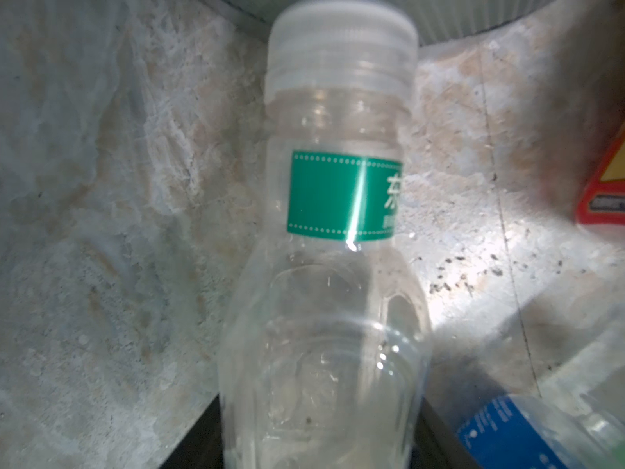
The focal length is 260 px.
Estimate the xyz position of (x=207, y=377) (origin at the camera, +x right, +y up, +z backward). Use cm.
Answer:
(-5.2, -6.6, -12.9)

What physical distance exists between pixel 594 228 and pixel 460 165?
5.2cm

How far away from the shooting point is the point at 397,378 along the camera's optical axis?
81mm

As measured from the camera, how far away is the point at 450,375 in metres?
0.123

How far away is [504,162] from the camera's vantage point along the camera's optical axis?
102 millimetres

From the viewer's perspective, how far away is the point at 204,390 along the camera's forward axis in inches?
5.16

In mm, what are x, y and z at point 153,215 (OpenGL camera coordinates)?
(-68, 8, -113)

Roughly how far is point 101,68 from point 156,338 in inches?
4.27

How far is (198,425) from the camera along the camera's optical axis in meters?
0.070

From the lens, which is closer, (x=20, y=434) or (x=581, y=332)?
(x=581, y=332)

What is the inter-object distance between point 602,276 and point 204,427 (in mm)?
159

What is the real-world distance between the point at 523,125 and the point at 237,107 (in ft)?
0.355

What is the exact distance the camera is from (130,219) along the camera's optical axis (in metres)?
0.113

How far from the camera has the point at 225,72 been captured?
9.9 centimetres

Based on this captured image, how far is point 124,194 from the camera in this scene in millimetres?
111

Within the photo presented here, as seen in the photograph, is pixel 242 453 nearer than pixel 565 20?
Yes

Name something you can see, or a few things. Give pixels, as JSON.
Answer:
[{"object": "clear plastic bottle", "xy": [329, 284]}]
